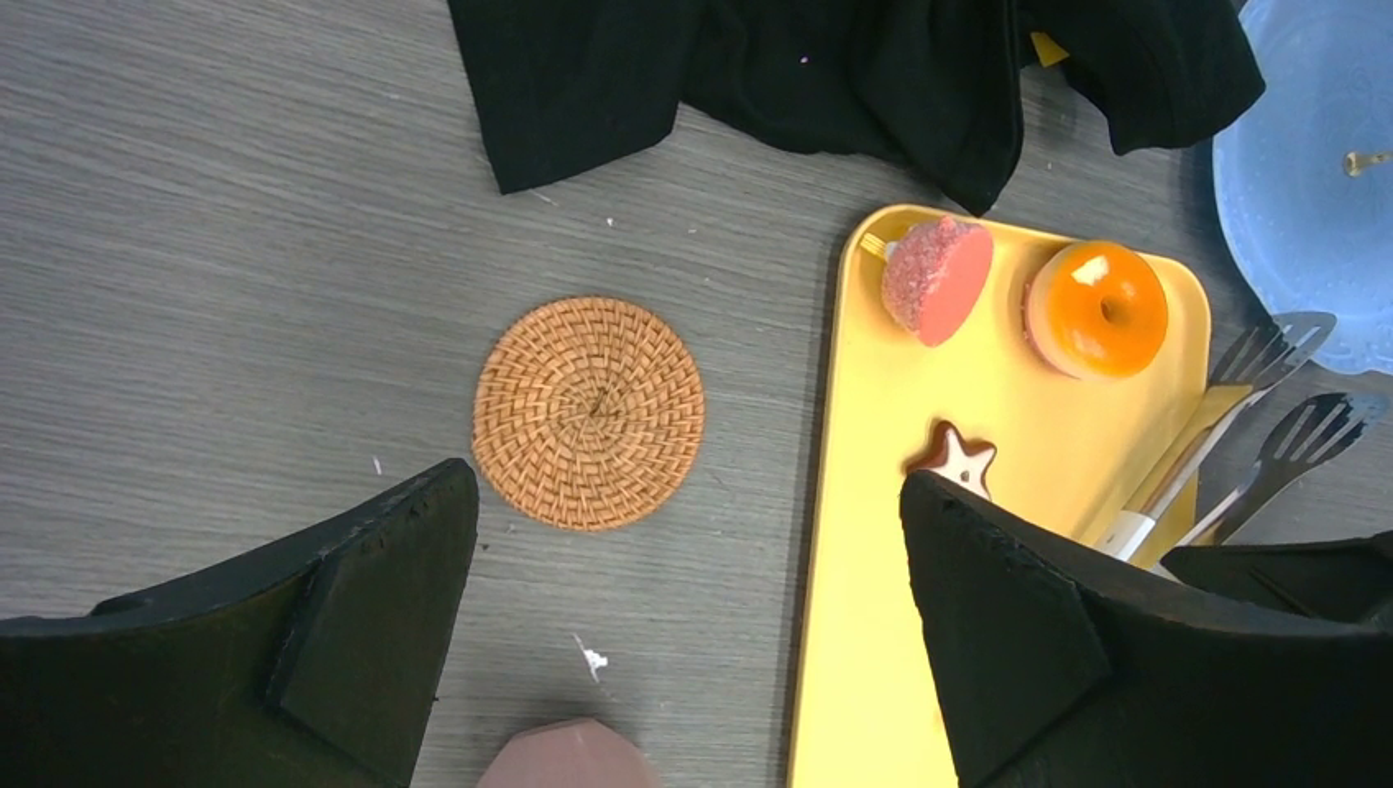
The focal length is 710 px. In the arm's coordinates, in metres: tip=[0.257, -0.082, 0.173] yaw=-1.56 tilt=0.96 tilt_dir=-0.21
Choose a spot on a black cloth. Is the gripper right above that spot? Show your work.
Black cloth: pixel (882, 77)
Where the gripper would land: (580, 460)
Gap right in the image ≈ 0.121 m
Gap up in the image ≈ 0.162 m
Image right, in the arm's axes = (cos(yaw), sin(yaw)) = (cos(-1.56), sin(-1.56)) = (0.011, -1.000)
Image up, in the arm's axes = (-sin(yaw), cos(yaw)) = (1.000, 0.011)
Move = gap right · image right + gap up · image up = 0.121 · (0.011, -1.000) + 0.162 · (1.000, 0.011) = (0.163, -0.119) m
Goal = tip + move = (0.257, -0.082) + (0.163, -0.119) = (0.420, -0.201) m
Length of the move = √(0.163² + (-0.119)²) = 0.202 m
Lined up (within 0.02 m)? 0.202 ≥ 0.02, so no
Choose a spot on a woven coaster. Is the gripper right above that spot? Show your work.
Woven coaster: pixel (587, 401)
Where the gripper would land: (580, 460)
Gap right in the image ≈ 0.002 m
Gap up in the image ≈ 0.025 m
Image right, in the arm's axes = (cos(yaw), sin(yaw)) = (cos(-1.56), sin(-1.56)) = (0.011, -1.000)
Image up, in the arm's axes = (-sin(yaw), cos(yaw)) = (1.000, 0.011)
Move = gap right · image right + gap up · image up = 0.002 · (0.011, -1.000) + 0.025 · (1.000, 0.011) = (0.025, -0.002) m
Goal = tip + move = (0.257, -0.082) + (0.025, -0.002) = (0.282, -0.084) m
Length of the move = √(0.025² + (-0.002)²) = 0.025 m
Lined up (within 0.02 m)? 0.025 ≥ 0.02, so no
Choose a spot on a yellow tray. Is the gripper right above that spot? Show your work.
Yellow tray: pixel (1081, 435)
Where the gripper would land: (580, 460)
Gap right in the image ≈ 0.259 m
Gap up in the image ≈ 0.010 m
Image right, in the arm's axes = (cos(yaw), sin(yaw)) = (cos(-1.56), sin(-1.56)) = (0.011, -1.000)
Image up, in the arm's axes = (-sin(yaw), cos(yaw)) = (1.000, 0.011)
Move = gap right · image right + gap up · image up = 0.259 · (0.011, -1.000) + 0.010 · (1.000, 0.011) = (0.013, -0.259) m
Goal = tip + move = (0.257, -0.082) + (0.013, -0.259) = (0.270, -0.341) m
Length of the move = √(0.013² + (-0.259)²) = 0.259 m
Lined up (within 0.02 m)? 0.259 ≥ 0.02, so no
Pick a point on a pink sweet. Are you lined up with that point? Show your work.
Pink sweet: pixel (940, 258)
Where the gripper would land: (580, 460)
Gap right in the image ≈ 0.141 m
Gap up in the image ≈ 0.083 m
Image right, in the arm's axes = (cos(yaw), sin(yaw)) = (cos(-1.56), sin(-1.56)) = (0.011, -1.000)
Image up, in the arm's axes = (-sin(yaw), cos(yaw)) = (1.000, 0.011)
Move = gap right · image right + gap up · image up = 0.141 · (0.011, -1.000) + 0.083 · (1.000, 0.011) = (0.085, -0.140) m
Goal = tip + move = (0.257, -0.082) + (0.085, -0.140) = (0.342, -0.222) m
Length of the move = √(0.085² + (-0.140)²) = 0.164 m
Lined up (within 0.02 m)? 0.164 ≥ 0.02, so no
